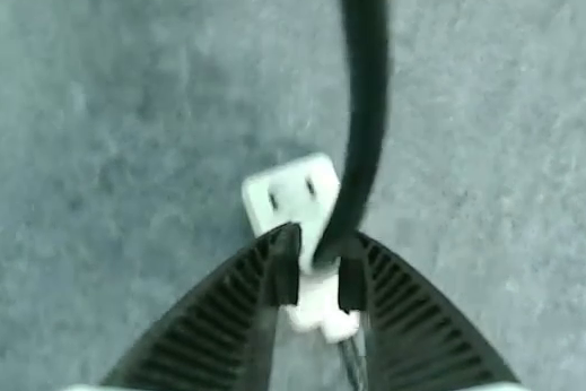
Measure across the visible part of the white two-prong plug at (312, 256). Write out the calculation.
Actual size ≈ 5.5 cm
Edges: (282, 165), (340, 340)
Apparent size = √((340 − 282)² + (340 − 165)²) = 184 px
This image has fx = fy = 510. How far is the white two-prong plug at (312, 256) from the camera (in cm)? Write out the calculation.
Distance = focal length × actual size / apparent size = 510 × 5.5 / 184 = 15.2 cm
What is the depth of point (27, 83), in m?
0.156
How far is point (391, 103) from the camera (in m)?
0.164
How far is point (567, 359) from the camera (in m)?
0.156
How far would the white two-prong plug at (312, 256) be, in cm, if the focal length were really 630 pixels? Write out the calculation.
Distance = focal length × actual size / apparent size = 630 × 5.5 / 184 = 18.8 cm
